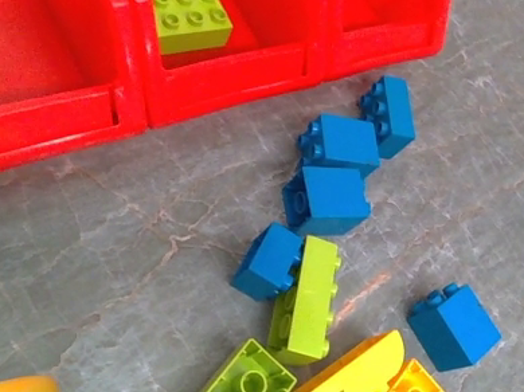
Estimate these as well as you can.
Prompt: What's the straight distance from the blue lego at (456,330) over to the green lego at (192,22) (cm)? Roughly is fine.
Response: About 24cm, straight-line.

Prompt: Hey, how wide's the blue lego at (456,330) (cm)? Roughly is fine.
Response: I'd estimate 4cm.

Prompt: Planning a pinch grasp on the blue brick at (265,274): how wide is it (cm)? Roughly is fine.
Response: 3cm or so.

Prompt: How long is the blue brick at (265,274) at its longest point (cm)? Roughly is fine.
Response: About 4cm.

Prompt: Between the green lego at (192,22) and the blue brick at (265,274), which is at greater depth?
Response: The green lego, by depth.

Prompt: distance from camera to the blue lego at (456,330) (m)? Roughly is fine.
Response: Close to 0.30m.

